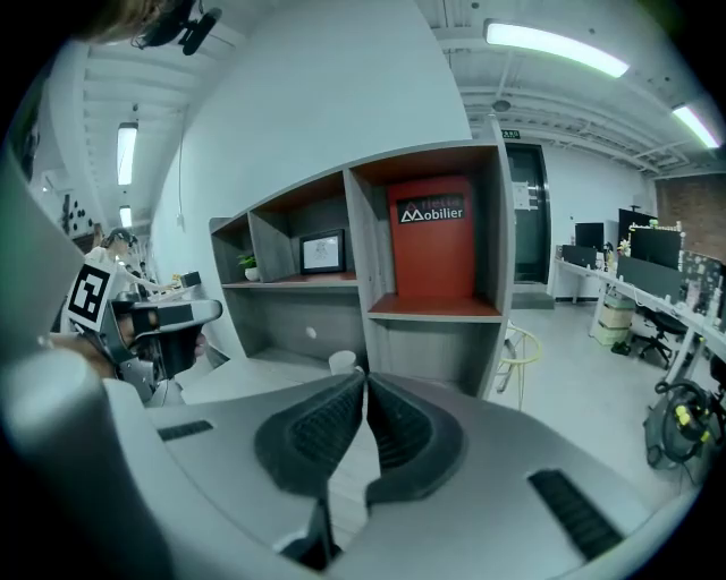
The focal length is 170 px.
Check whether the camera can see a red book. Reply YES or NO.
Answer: YES
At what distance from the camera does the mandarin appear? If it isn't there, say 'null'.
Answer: null
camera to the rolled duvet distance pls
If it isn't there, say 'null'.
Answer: null
